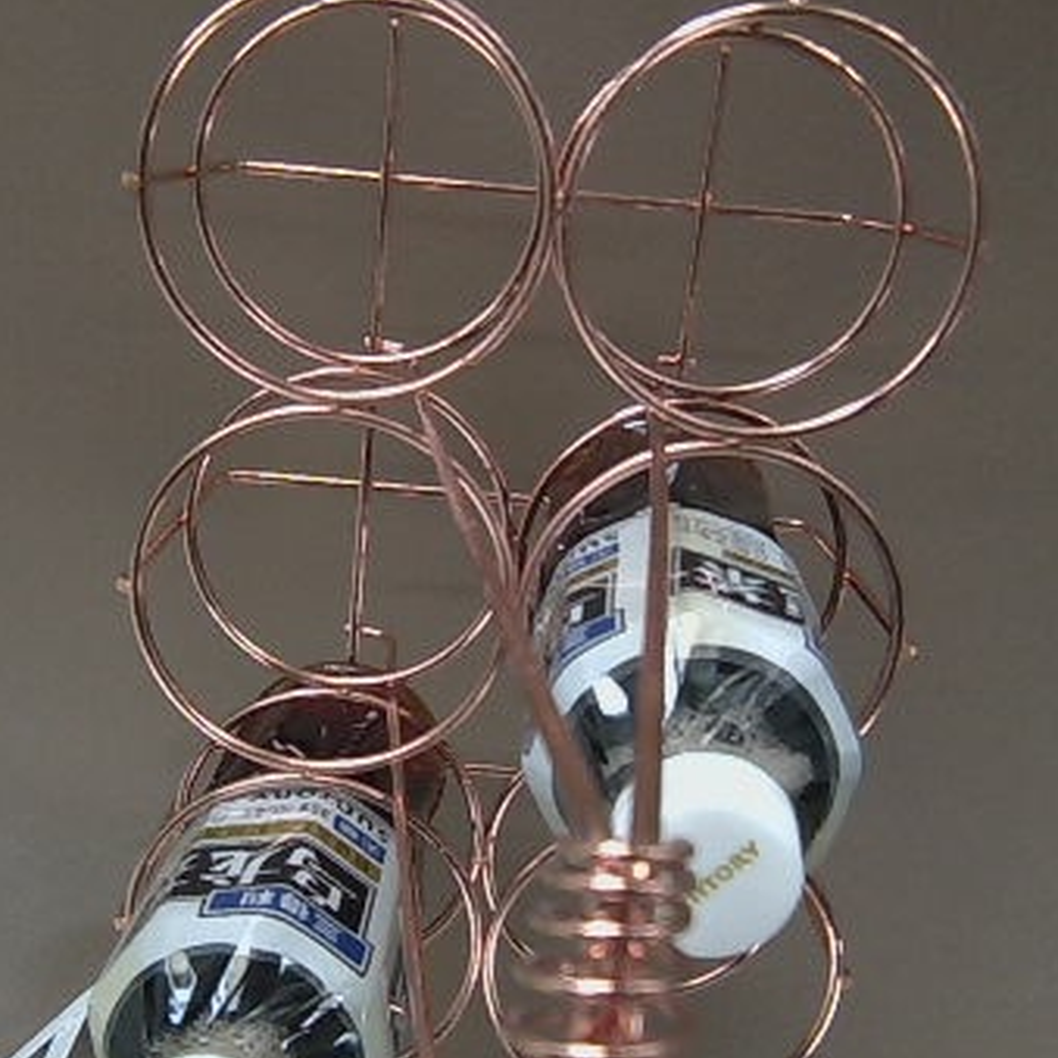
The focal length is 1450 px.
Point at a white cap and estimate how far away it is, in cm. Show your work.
Location: (728, 809)
Edges: (694, 856), (799, 841)
Span in pixels = sqrt((799 - 694)^2 + (856 - 841)^2) = 106 px
True span ≈ 1.9 cm
Depth = focal length * true span / span in pixels = 1450 * 1.9 / 106 = 26.0 cm
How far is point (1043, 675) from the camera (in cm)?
54.0
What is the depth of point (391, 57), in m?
0.48
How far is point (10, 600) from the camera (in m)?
0.56
